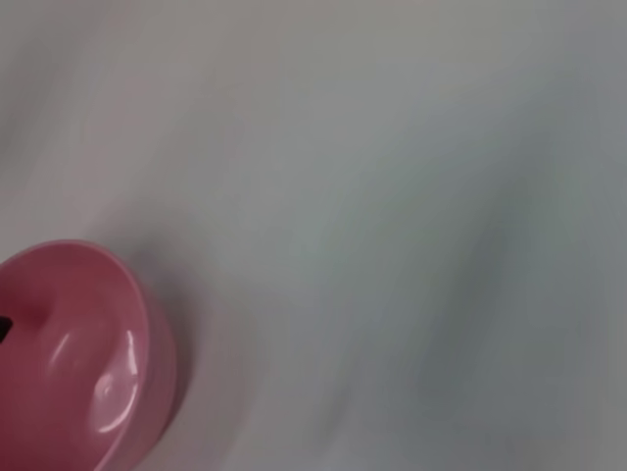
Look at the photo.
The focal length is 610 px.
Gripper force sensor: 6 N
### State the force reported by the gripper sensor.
The gripper sensor reports a force of 6 N.

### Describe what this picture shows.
A glossy pink bowl-like container sits partly in view on a plain, pale grey surface with soft shadows.

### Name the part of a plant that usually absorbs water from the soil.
The roots usually absorb water from the soil.

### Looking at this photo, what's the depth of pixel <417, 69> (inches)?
13.5

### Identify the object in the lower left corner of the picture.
It is a shiny pink container that looks like a bowl or cup.

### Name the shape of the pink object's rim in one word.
Round

